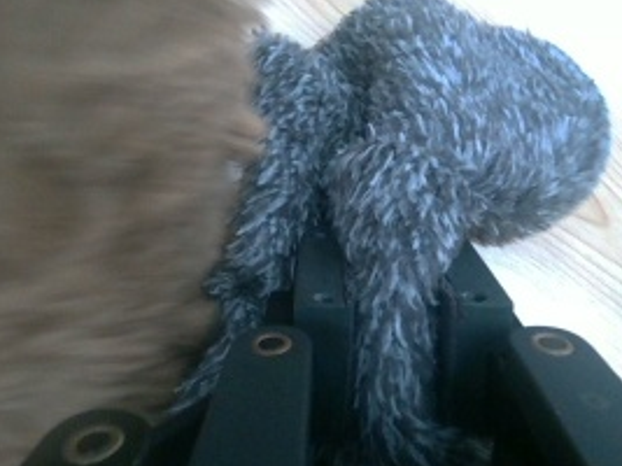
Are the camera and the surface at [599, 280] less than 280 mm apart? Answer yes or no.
yes
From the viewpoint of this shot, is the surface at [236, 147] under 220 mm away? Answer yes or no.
yes
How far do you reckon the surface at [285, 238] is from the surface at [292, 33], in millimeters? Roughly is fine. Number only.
94
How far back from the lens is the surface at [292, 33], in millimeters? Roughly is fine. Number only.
170
